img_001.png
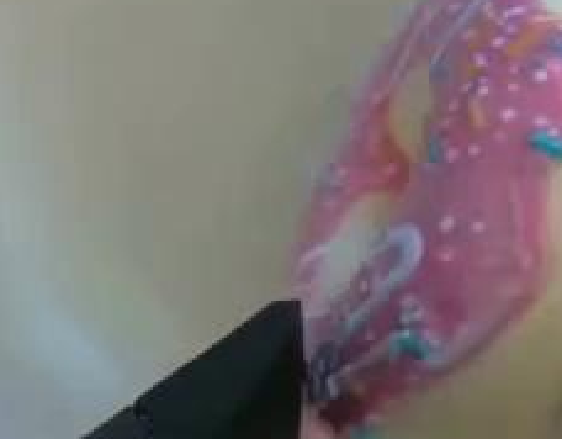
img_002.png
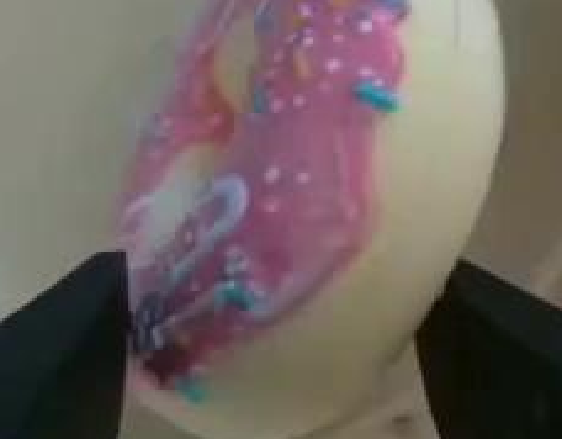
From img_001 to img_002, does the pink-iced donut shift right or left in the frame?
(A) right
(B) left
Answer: (B) left
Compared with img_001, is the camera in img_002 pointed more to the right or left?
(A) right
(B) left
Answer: (A) right
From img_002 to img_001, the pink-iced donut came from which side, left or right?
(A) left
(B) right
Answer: (A) left
